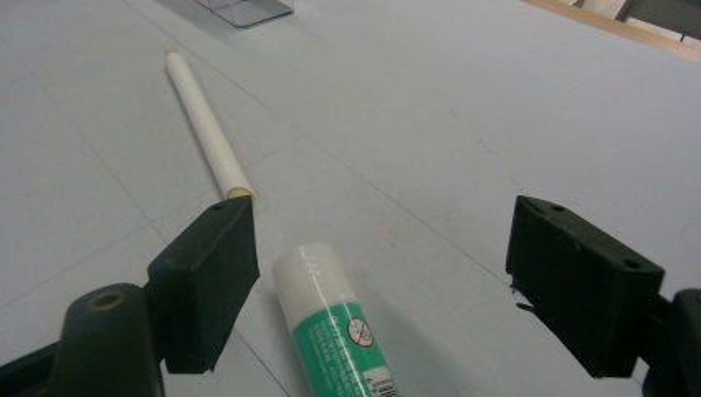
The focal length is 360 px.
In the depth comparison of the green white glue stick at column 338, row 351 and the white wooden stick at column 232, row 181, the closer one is the green white glue stick.
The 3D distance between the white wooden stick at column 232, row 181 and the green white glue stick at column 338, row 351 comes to 94 mm.
